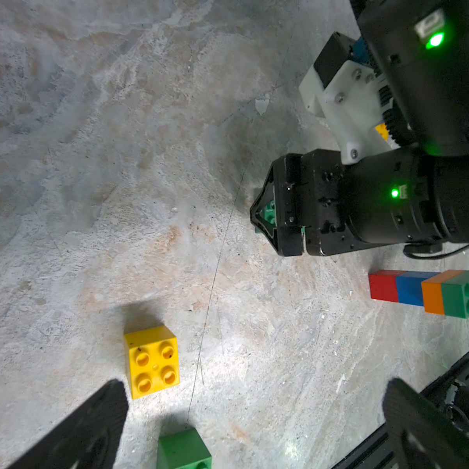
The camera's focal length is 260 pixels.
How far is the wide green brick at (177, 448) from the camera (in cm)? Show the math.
Physical size ~ 3.7 cm
Opposite edges: (158, 448), (206, 448)
Size in the image = 206 - 158 = 48 px
Distance from the camera = focal length * physical size / size in the image = 260 * 3.7 / 48 = 20.0 cm
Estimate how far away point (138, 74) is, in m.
0.219
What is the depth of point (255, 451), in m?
0.261
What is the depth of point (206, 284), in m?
0.242
